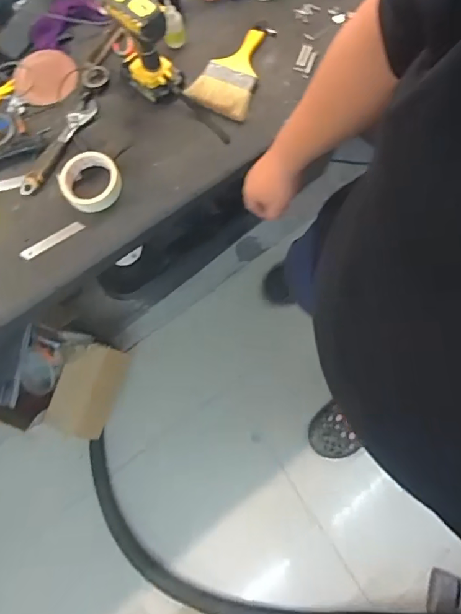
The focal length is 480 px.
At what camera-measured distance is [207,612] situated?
1351mm

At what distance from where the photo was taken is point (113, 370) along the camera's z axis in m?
1.334

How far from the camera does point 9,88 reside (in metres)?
0.810

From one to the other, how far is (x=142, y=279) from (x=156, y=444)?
1.687 ft

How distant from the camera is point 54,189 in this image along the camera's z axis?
772 millimetres

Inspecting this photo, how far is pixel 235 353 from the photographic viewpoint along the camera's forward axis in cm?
152.7

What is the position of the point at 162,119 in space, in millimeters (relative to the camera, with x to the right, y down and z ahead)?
(-126, -344, 806)

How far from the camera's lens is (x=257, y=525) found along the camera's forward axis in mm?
1424

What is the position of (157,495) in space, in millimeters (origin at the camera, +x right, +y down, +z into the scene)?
(-190, 437, 1407)

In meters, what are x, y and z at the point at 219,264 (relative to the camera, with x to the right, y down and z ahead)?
(-0.038, -0.156, 1.522)

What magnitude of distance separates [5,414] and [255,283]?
2.508ft

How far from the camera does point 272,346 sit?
153.5cm

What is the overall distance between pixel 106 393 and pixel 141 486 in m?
0.252

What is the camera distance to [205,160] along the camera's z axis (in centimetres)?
78.5

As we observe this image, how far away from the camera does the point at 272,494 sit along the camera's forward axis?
144.9 centimetres

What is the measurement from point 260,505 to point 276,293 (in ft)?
1.759

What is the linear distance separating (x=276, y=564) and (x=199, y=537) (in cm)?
19.5

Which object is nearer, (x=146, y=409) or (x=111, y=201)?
(x=111, y=201)

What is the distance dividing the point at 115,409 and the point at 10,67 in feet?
3.032
